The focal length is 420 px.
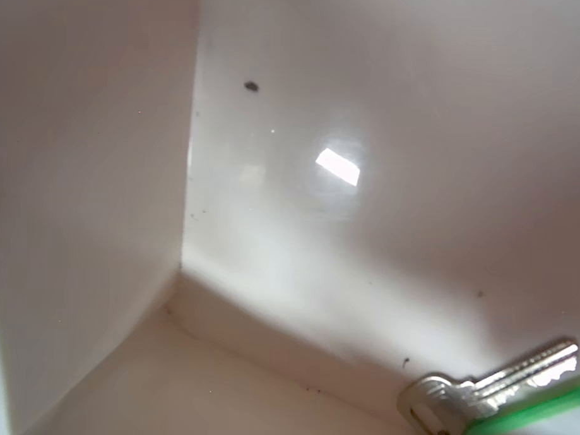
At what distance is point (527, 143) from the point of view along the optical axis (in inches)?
3.46

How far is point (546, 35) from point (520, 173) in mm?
28

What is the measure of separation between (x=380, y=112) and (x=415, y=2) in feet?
0.075

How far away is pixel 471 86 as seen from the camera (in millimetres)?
90

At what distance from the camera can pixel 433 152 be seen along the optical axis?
10.0 cm

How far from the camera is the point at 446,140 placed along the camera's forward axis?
0.097 meters

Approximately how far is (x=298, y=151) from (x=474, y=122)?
0.149ft

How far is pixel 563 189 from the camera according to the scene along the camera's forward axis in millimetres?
89

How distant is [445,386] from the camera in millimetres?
152

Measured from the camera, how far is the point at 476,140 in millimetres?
94

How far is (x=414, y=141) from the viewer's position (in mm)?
100

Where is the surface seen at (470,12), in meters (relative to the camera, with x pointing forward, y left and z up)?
(0.084, -0.037, 0.039)

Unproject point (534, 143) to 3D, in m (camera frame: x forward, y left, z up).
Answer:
(0.087, -0.054, 0.015)

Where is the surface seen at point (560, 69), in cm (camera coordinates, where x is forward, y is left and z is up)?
(7.9, -5.5, 2.8)

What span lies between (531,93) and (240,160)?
7.8cm

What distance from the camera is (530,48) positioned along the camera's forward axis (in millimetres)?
81
